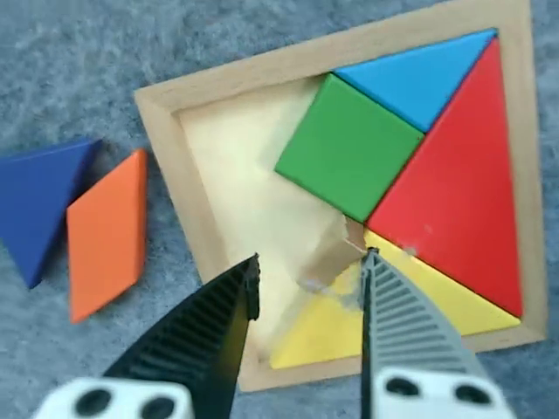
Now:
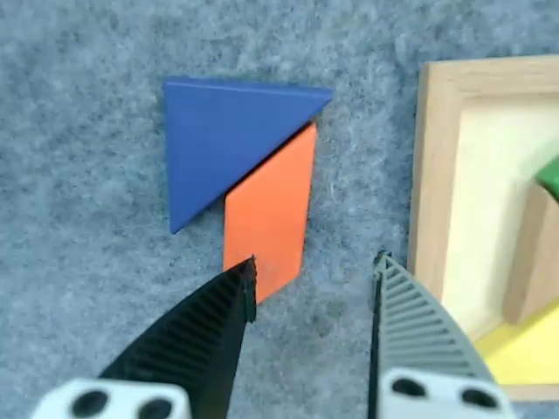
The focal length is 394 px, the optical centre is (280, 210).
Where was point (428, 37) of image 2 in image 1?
[170, 59]
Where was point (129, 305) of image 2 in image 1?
[5, 333]
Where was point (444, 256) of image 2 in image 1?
[244, 244]
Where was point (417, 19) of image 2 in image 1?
[156, 48]
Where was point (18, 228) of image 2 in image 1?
out of view
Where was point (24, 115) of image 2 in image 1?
out of view
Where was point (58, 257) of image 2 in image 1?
out of view
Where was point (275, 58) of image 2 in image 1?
[53, 101]
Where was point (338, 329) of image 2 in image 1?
hidden
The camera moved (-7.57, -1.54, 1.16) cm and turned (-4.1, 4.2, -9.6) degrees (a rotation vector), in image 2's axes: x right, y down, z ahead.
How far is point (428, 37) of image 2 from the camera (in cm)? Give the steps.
Same point in image 1: (170, 59)
Lens distortion: small
Without the rotation = (170, 59) rotated by (4.1, -4.2, 9.6) degrees = (165, 2)
Parallax in x = 165 - 428 = -263 px
Pixels from centre = 165 - 280 = -115 px
Depth = (focal length * move right - pixels from centre * move ahead) / parallax = (394 * (-7.57) - (-115) * 1.16) / (-263) = (-2982.58 - (-133.4)) / (-263) = -2849.18 / (-263) = 10.8 cm
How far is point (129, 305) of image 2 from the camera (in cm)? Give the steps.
Same point in image 1: (5, 333)
Lens distortion: small
Without the rotation = (5, 333) rotated by (4.1, -4.2, 9.6) degrees = (-51, 257)
Parallax in x = -51 - 129 = -180 px
Pixels from centre = -51 - 280 = -331 px
Depth = (focal length * move right - pixels from centre * move ahead) / parallax = (394 * (-7.57) - (-331) * 1.16) / (-180) = (-2982.58 - (-383.96)) / (-180) = -2598.62 / (-180) = 14.4 cm
